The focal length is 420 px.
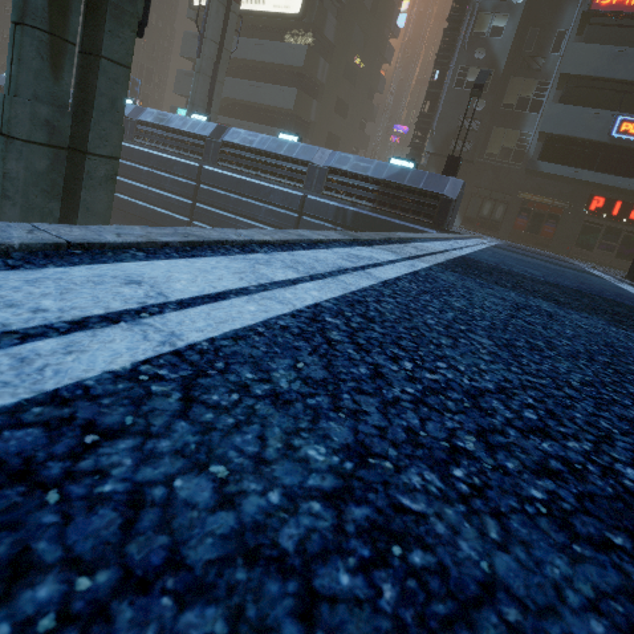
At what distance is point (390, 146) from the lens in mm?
61780

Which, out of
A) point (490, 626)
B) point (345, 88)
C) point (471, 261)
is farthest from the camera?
point (345, 88)

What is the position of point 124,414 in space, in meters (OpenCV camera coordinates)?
(-0.34, 0.17, 0.77)

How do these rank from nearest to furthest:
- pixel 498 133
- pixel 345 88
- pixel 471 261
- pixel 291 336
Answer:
pixel 291 336, pixel 471 261, pixel 498 133, pixel 345 88

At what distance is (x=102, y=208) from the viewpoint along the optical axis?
852 cm

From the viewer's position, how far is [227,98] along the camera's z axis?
32.6 m

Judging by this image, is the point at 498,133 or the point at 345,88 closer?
the point at 498,133

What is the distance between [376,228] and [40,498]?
56.6ft

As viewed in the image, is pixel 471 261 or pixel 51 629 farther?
pixel 471 261

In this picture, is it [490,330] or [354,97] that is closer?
[490,330]

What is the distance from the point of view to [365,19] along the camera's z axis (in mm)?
34263

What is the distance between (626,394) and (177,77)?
132ft

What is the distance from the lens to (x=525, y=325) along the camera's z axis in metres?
2.47

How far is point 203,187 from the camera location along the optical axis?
2047cm

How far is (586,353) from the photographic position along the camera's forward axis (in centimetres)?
220

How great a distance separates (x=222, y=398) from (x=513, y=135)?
2964 cm

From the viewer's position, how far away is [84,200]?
8.09m

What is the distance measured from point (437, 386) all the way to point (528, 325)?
1503 mm

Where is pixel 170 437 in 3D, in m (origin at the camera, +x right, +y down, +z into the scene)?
(-0.25, 0.20, 0.75)

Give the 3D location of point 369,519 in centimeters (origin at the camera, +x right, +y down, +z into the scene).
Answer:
(8, 31, 70)

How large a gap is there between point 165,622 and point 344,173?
18.6m

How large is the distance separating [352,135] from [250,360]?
43547 millimetres

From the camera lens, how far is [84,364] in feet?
2.90
